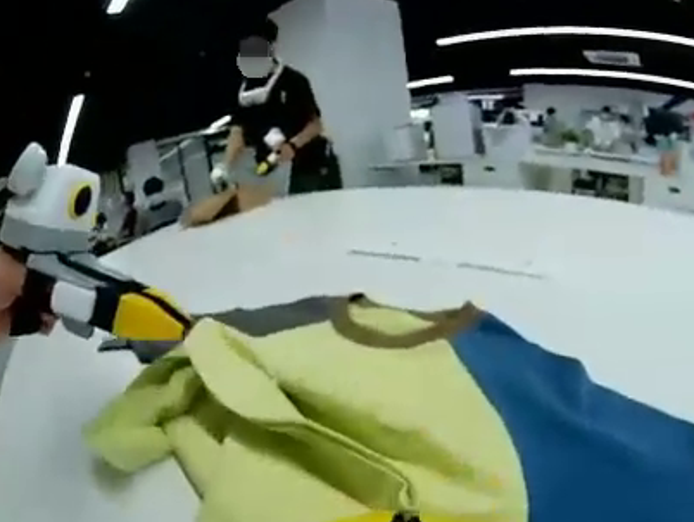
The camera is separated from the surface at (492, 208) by 71 cm.
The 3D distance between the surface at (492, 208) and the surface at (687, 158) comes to 184 cm.
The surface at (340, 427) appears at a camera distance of 18 cm.
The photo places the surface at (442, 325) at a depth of 28 cm.
